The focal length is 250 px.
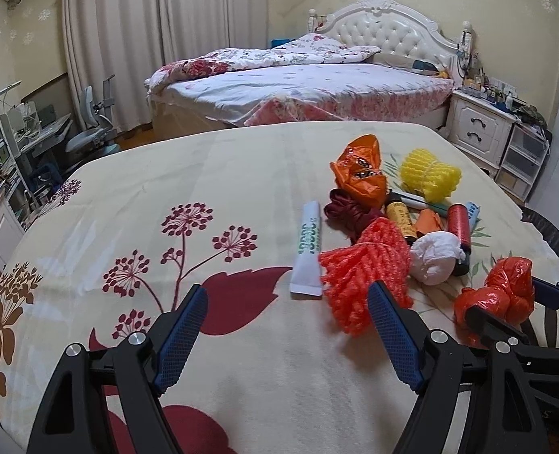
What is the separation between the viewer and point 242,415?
0.376ft

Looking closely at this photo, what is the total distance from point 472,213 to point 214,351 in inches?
11.11

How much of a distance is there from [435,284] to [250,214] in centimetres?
18.2

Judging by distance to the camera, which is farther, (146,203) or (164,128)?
(164,128)

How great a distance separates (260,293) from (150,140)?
8.324 feet

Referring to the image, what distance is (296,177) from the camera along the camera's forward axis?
29.4cm

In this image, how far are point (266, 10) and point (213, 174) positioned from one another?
134.42 inches

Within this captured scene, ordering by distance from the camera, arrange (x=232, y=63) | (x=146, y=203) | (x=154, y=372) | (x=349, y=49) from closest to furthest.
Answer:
(x=154, y=372) → (x=146, y=203) → (x=232, y=63) → (x=349, y=49)

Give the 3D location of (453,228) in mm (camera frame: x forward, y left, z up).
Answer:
(187, -159, -2)

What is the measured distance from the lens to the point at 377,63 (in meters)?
1.63

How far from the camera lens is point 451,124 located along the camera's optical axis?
1427mm

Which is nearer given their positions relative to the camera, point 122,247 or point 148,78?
point 122,247

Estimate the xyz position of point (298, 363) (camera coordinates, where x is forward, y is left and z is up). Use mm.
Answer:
(139, -11, -86)

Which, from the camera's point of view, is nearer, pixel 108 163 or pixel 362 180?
pixel 362 180

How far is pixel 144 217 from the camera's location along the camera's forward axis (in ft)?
0.83

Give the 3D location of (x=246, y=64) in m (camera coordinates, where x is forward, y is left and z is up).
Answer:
(1.172, 0.194, 0.911)

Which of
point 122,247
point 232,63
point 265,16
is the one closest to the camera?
point 122,247

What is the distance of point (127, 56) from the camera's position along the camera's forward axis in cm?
176.8

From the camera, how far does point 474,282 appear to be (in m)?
0.17

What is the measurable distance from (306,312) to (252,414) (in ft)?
0.26

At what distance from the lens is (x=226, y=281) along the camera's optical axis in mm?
188

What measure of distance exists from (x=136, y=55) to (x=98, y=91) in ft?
1.80

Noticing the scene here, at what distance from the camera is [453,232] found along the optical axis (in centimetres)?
18.4
